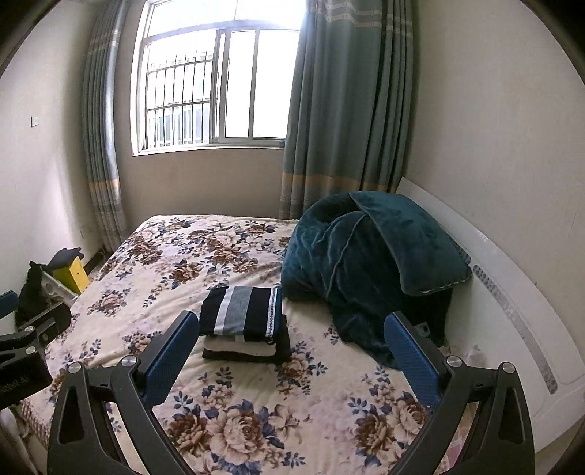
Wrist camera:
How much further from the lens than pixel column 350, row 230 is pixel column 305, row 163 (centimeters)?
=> 53.0cm
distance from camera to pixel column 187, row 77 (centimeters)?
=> 140.3cm
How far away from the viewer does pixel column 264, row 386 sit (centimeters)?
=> 63.7cm
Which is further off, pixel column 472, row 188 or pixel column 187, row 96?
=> Pixel column 187, row 96
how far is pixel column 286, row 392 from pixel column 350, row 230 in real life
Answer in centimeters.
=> 74.3cm
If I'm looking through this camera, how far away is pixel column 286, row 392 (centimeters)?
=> 62.6cm
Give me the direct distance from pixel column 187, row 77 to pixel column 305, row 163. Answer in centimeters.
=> 135.8cm
